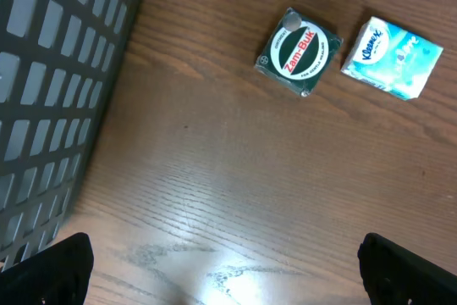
### If the image centre were the origin and the x-axis pointed left, would the green Zam-Buk tin at (302, 46)'s x value be positive or negative?
Negative.

### If one sentence says the Kleenex pack is not left of centre and another says the Kleenex pack is not right of centre, which sentence is correct, the first or the second?
The first.

### In a horizontally flipped, selfie-style version of this photo, is the Kleenex pack on the left or right?
Left.

